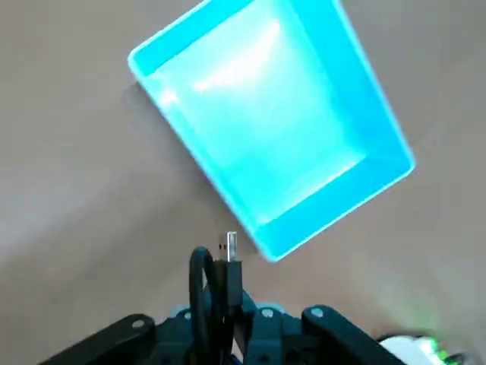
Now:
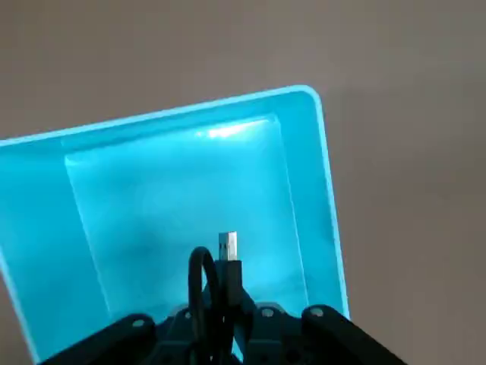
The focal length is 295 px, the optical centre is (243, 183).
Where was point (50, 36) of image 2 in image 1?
out of view
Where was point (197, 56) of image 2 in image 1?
out of view
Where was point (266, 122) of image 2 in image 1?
out of view
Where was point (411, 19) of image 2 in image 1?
out of view
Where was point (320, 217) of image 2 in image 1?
[333, 28]
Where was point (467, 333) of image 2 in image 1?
[461, 93]
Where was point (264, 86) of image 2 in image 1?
out of view
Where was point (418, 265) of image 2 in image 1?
[411, 57]
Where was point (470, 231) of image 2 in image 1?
[440, 17]
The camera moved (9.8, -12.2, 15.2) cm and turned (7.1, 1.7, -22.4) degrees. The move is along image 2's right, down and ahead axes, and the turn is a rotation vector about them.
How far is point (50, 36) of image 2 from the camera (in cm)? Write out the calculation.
In image 1: out of view, so can't triangulate
Estimated depth ≈ 27.0 cm
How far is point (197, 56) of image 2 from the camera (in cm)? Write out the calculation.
In image 1: out of view, so can't triangulate
Estimated depth ≈ 28.2 cm
